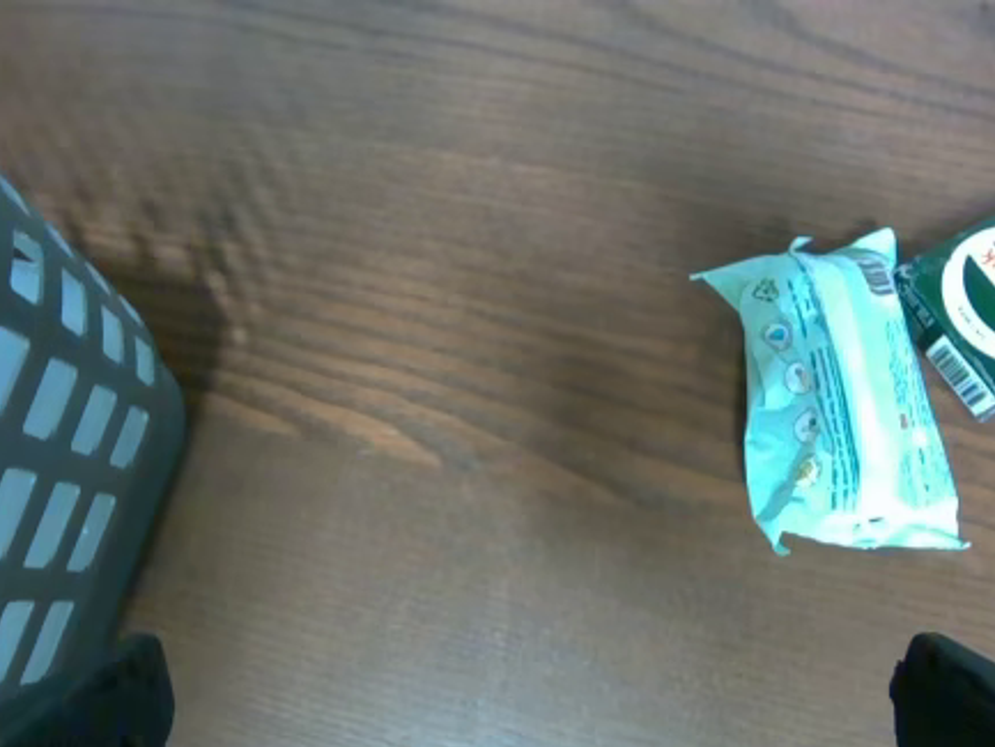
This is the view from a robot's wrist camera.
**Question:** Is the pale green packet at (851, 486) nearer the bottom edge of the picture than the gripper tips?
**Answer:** No.

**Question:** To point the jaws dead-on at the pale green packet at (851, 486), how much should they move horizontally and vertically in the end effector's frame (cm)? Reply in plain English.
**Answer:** In the gripper's frame, pointing the fingers straight at the pale green packet at (851, 486) calls for a shift of 10.8cm to the right and 5.8cm down.

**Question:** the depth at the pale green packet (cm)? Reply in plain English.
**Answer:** Seen from the camera, the pale green packet lies at a depth of 24.8cm.

